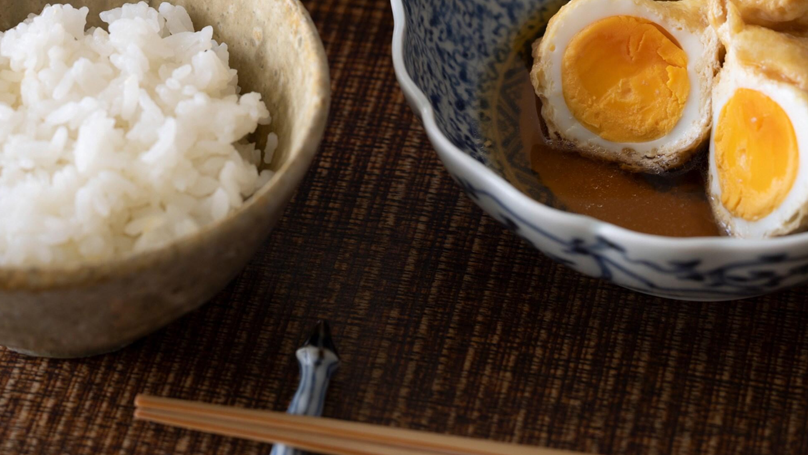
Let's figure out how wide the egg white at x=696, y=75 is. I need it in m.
Best guess: 0.041m.

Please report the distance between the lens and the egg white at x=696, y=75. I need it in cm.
37.7cm or so.

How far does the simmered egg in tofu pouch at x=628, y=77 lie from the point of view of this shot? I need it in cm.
Estimated at 38.3cm.

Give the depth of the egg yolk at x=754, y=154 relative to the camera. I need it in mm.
Close to 355mm.

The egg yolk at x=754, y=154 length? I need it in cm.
Around 3.0cm, longest side.

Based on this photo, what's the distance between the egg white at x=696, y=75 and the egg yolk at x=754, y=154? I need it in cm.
About 3.0cm.

